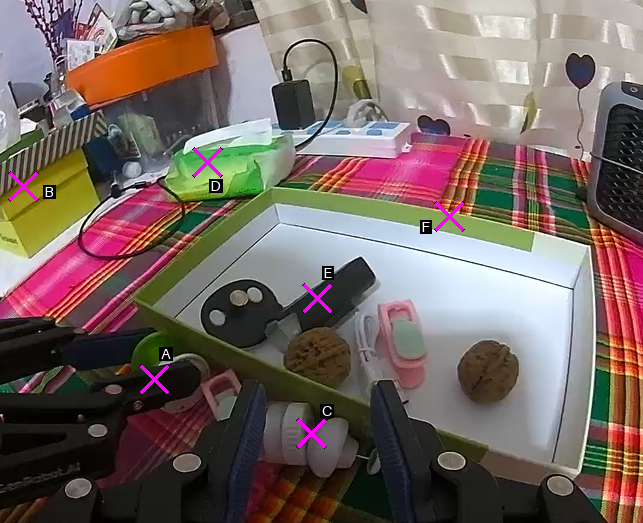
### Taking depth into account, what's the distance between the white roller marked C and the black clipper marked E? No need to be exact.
approx. 8 cm

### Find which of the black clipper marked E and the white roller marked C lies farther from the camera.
the black clipper

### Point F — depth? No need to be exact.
approx. 23 cm

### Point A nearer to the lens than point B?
yes

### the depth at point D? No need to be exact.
approx. 39 cm

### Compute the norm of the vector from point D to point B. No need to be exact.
approx. 26 cm

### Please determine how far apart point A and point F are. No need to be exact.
approx. 19 cm

